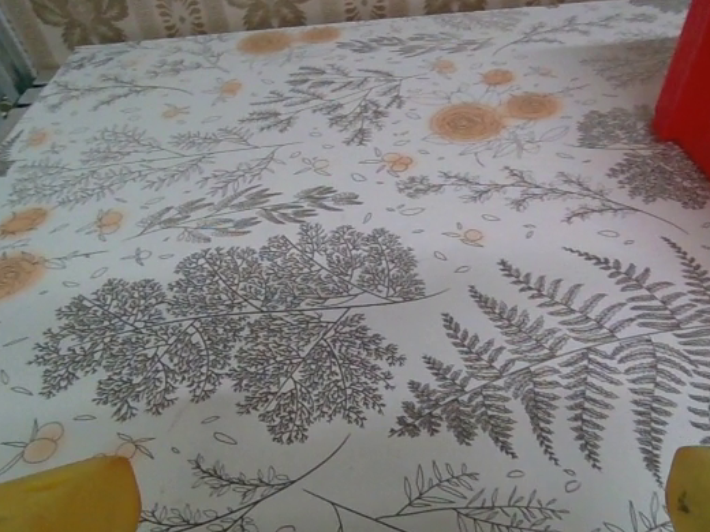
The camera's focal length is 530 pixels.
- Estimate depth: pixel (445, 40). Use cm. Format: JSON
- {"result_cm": 37.6}
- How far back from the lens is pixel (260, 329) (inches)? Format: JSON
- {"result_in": 8.3}
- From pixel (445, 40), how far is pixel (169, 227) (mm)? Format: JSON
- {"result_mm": 237}
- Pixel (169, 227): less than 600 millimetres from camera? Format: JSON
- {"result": true}
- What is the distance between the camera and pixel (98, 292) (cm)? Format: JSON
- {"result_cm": 23.6}
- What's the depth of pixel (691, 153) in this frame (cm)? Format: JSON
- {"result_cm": 25.6}
